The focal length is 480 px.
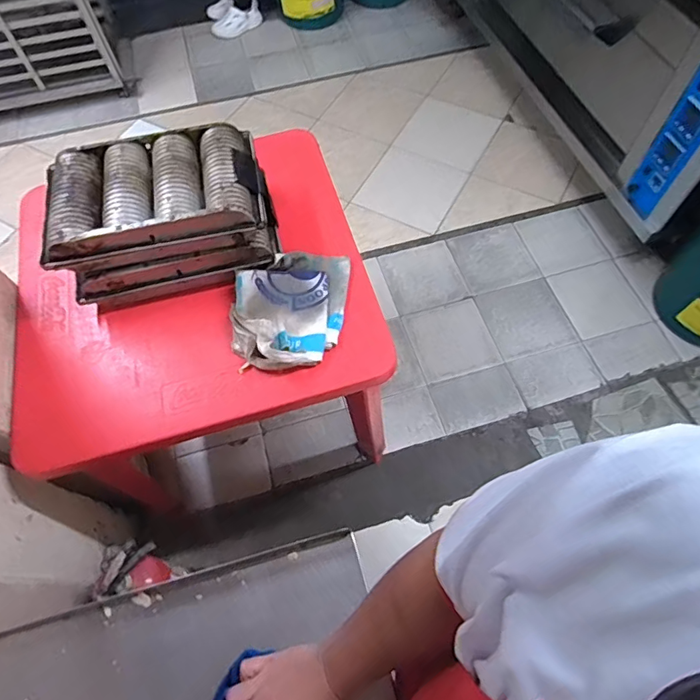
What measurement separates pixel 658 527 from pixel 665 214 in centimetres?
187.0

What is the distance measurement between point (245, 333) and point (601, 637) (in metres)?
0.82

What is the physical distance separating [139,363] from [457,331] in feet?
3.91

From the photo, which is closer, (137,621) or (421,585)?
(421,585)

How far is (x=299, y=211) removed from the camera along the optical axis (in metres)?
1.21

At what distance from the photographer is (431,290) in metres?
1.91

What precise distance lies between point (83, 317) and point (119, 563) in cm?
51.2

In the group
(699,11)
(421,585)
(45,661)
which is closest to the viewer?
(421,585)

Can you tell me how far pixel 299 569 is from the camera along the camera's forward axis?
2.082 feet

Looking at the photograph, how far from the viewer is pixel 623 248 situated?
1943mm

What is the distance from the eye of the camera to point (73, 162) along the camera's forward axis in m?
1.00

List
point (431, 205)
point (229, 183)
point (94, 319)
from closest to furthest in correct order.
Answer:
point (229, 183) → point (94, 319) → point (431, 205)

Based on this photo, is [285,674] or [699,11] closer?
[285,674]

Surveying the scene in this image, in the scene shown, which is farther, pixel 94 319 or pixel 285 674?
pixel 94 319

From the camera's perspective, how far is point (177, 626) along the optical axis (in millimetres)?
614

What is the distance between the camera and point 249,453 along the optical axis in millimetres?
1583

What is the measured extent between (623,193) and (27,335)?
2.02m

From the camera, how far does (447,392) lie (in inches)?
66.19

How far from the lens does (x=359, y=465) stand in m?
1.55

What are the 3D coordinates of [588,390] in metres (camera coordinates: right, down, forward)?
(0.835, 0.141, 1.686)

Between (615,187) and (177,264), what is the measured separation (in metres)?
1.72

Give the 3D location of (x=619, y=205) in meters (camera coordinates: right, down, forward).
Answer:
(1.051, -0.563, 1.876)

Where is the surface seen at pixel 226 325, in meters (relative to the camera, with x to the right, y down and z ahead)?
(-0.259, -0.052, 1.010)
